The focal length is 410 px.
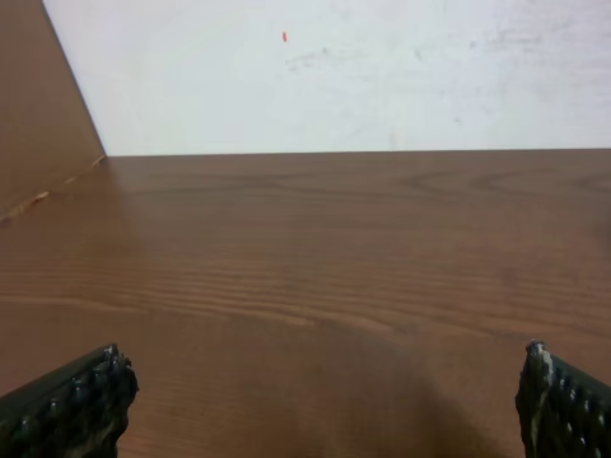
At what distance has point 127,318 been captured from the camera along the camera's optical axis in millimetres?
362

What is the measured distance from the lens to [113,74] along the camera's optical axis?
2.073 feet

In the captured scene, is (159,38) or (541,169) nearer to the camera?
(541,169)

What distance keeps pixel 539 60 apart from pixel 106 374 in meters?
0.56

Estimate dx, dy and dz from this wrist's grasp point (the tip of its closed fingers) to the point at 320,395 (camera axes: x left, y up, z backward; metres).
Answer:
(-0.005, -0.077, -0.180)

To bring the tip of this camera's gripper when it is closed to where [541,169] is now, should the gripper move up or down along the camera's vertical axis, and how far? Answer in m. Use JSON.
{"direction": "up", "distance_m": 0.108}

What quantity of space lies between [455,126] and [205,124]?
1.204 ft

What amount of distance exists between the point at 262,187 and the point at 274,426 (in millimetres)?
341

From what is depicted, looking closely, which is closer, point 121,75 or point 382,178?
point 382,178

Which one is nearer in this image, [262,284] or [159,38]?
[262,284]

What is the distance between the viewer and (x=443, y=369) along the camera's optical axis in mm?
278

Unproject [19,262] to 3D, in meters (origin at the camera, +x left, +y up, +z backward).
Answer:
(0.308, -0.036, -0.460)

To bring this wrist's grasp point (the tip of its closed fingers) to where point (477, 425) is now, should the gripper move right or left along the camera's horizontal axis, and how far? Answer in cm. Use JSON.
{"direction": "right", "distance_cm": 9.9}

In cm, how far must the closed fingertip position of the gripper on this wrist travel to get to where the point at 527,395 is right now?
4.9

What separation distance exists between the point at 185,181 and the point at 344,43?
0.29 meters

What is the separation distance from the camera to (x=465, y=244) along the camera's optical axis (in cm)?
39.1

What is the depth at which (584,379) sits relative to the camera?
0.08m

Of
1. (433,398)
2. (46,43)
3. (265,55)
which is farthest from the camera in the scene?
(46,43)

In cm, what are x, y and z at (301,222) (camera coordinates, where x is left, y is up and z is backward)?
(0.4, 0.8, -46.2)

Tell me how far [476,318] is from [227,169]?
41.8 centimetres

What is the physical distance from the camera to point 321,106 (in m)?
0.58

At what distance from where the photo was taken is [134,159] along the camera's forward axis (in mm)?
691

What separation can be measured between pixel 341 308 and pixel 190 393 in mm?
130

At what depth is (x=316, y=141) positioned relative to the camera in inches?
24.10

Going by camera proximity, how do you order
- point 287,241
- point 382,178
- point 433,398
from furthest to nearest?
point 382,178, point 287,241, point 433,398

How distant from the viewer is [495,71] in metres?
0.50

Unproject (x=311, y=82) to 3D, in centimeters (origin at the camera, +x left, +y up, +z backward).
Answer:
(-0.8, 20.2, -56.8)
